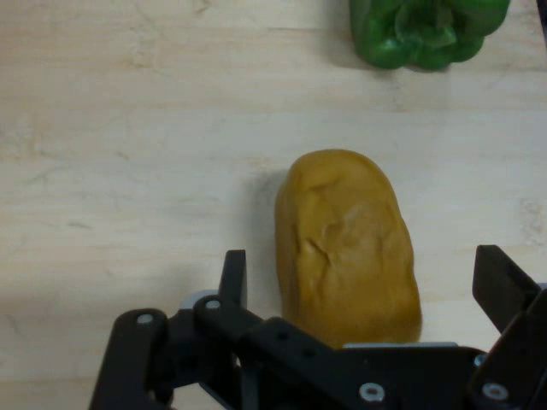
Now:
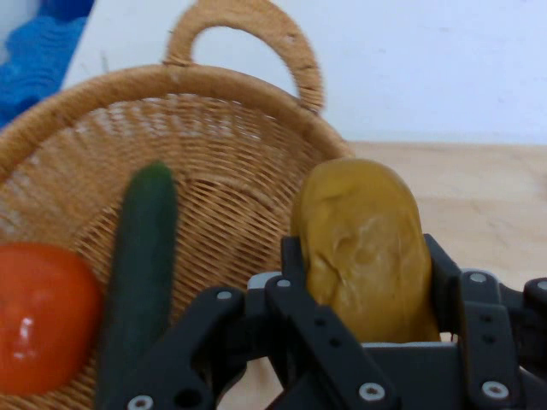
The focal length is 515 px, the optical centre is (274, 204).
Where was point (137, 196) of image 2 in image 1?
out of view
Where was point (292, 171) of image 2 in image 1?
out of view
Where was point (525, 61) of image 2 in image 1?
out of view
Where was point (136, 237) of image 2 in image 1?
out of view
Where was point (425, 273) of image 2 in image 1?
moved
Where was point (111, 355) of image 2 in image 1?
out of view
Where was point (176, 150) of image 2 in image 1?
out of view
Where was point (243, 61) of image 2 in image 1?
out of view
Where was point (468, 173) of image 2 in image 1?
out of view
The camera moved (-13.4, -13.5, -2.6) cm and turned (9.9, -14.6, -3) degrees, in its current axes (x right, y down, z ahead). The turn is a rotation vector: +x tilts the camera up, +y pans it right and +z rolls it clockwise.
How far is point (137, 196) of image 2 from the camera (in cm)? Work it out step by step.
Same point in image 1: out of view, so can't triangulate
Estimated depth ≈ 32.7 cm
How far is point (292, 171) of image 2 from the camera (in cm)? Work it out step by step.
Same point in image 1: out of view, so can't triangulate
Estimated depth ≈ 34.2 cm
